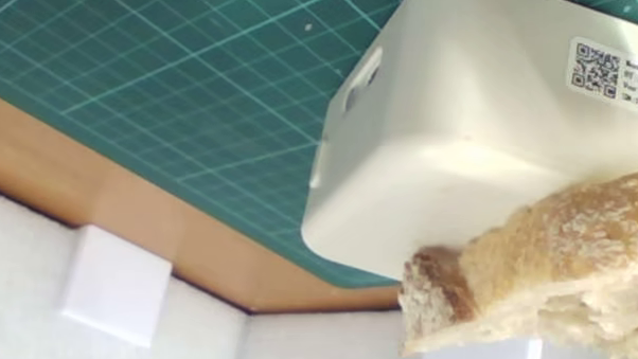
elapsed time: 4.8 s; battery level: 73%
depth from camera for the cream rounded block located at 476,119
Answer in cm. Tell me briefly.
21.5 centimetres.

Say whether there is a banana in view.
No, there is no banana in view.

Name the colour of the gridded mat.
Green

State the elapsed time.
4.8 s

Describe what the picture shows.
A cream-coloured object with rounded edges and a QR code label sits on a green gridded mat, with a piece of crusty bread in front of it and a brown table edge and pale surfaces nearby.

